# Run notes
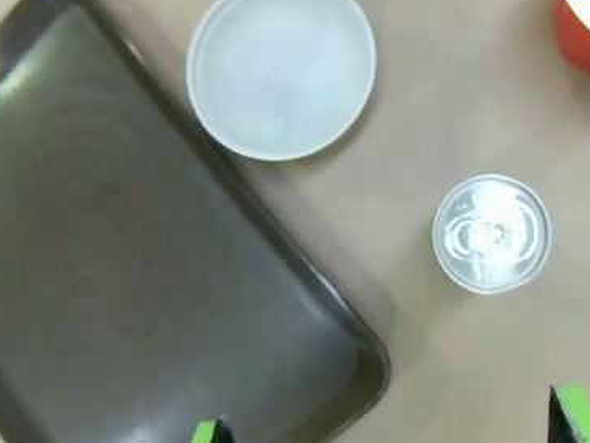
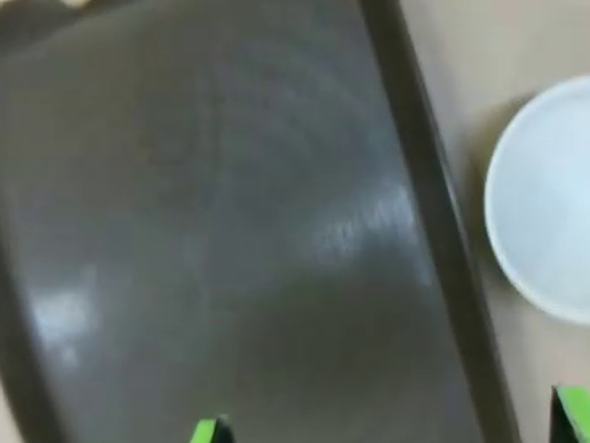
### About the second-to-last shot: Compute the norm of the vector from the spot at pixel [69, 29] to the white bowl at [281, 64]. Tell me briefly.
The spot at pixel [69, 29] and the white bowl at [281, 64] are 16.1 cm apart.

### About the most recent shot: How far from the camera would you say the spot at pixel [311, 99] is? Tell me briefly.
The camera sees the spot at pixel [311, 99] at a depth of 30.5 cm.

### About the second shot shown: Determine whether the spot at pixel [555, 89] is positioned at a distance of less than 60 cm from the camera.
Yes

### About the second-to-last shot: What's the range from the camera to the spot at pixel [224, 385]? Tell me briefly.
The spot at pixel [224, 385] is at a depth of 36.6 cm.

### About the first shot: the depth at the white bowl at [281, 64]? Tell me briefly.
Relative to the camera, the white bowl at [281, 64] sits at a depth of 34.9 cm.

